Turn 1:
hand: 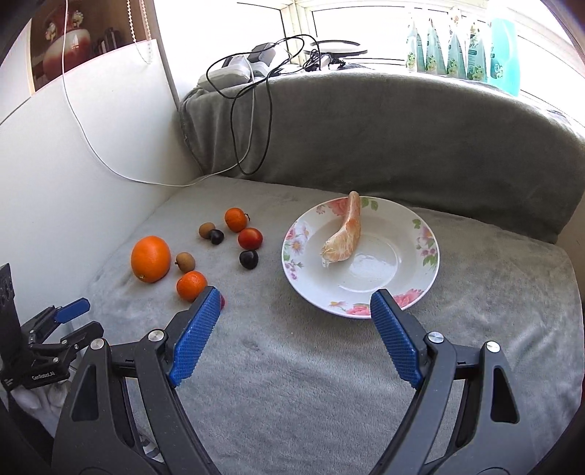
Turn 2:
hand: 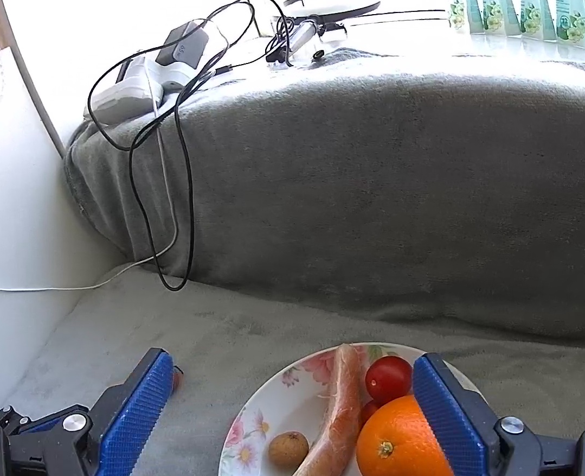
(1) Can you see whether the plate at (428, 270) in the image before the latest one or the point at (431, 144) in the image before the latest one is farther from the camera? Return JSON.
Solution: {"value": "point at (431, 144) in the image before the latest one"}
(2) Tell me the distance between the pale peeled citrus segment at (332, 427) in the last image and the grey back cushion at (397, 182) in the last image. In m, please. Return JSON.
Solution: {"value_m": 0.161}
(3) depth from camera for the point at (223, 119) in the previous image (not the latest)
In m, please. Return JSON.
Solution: {"value_m": 0.394}
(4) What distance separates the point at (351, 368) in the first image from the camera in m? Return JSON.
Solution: {"value_m": 0.172}
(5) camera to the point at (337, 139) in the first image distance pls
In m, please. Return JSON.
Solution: {"value_m": 0.329}
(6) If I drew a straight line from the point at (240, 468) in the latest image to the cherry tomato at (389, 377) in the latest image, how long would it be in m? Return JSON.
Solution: {"value_m": 0.116}
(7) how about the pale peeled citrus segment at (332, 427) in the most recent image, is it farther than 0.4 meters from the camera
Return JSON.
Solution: {"value": false}
